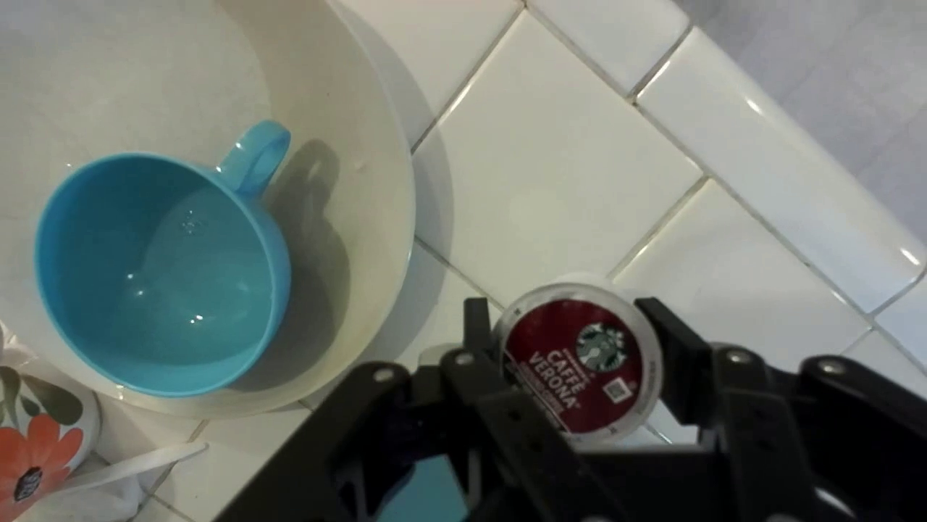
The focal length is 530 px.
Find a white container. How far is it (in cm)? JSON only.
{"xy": [579, 362], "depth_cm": 15.6}
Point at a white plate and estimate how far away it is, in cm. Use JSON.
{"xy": [376, 182], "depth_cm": 23.7}
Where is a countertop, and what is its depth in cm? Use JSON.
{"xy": [550, 166], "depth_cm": 24.4}
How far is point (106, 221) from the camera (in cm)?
23.6
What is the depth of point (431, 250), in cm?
25.9
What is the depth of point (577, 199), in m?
0.25
